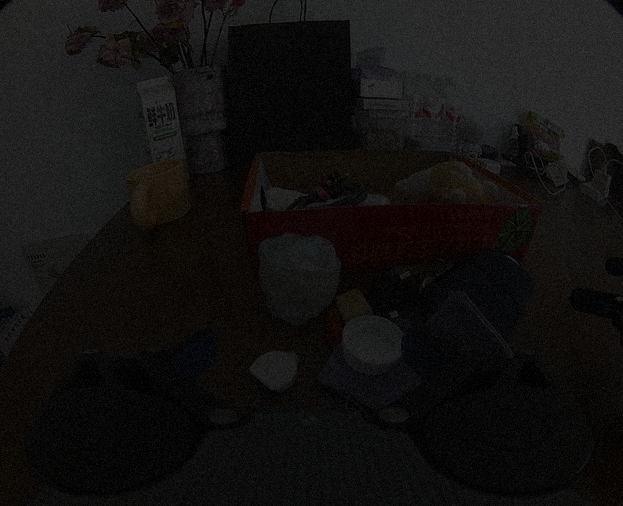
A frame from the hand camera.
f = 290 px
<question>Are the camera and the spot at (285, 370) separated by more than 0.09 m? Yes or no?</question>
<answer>Yes</answer>
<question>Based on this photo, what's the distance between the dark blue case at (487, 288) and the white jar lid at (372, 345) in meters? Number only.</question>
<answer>0.105</answer>
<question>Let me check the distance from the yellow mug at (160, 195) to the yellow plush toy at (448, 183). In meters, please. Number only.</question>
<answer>0.370</answer>
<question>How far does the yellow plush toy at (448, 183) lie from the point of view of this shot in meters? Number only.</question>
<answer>0.290</answer>
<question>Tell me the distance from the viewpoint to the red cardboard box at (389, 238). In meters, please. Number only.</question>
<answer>0.251</answer>
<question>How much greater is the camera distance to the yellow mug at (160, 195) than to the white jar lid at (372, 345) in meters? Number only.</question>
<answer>0.189</answer>
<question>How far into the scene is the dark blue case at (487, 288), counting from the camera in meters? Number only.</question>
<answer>0.195</answer>
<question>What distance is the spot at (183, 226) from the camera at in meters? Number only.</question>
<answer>0.379</answer>
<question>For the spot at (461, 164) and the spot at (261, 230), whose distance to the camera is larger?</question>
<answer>spot at (461, 164)</answer>
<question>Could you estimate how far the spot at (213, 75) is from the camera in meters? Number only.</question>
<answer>0.483</answer>
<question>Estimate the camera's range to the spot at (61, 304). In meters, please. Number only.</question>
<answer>0.239</answer>
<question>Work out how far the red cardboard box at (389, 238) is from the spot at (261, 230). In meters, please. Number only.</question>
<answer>0.112</answer>
